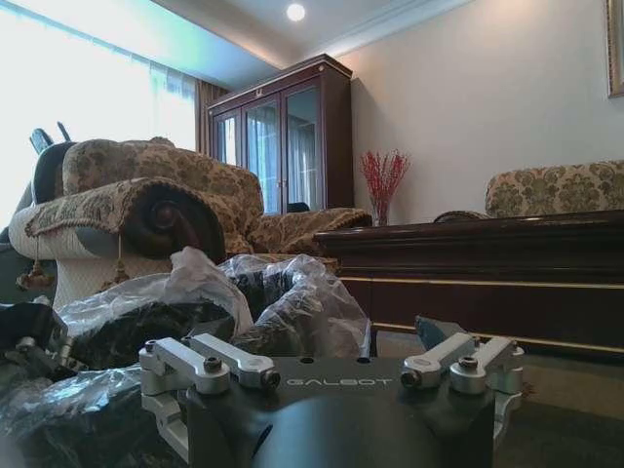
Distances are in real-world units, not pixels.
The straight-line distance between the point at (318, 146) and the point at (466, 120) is 1.11 metres.
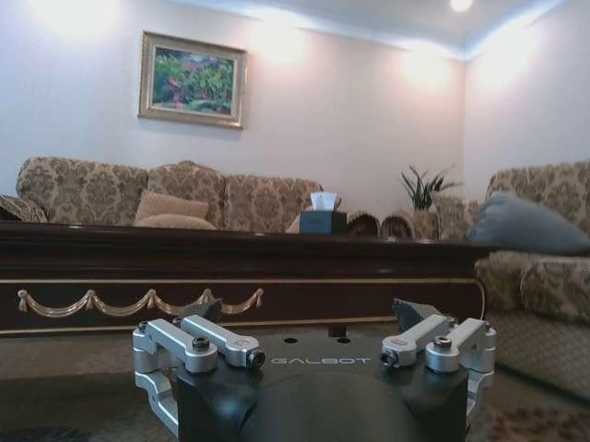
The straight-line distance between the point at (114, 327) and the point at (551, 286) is 1.23 metres.
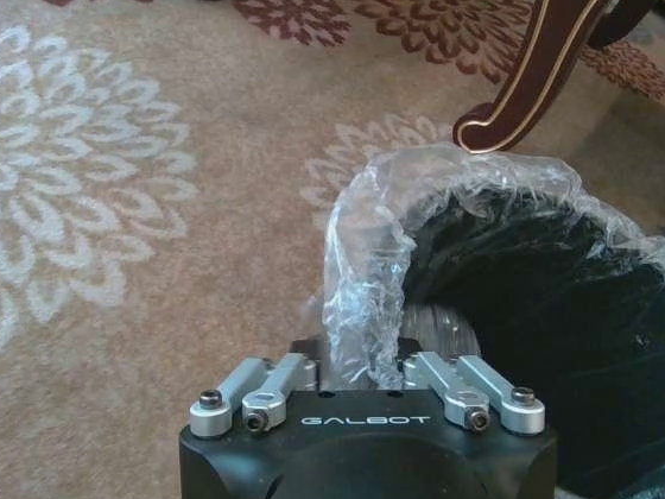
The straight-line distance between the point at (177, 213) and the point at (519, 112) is 0.48 metres.
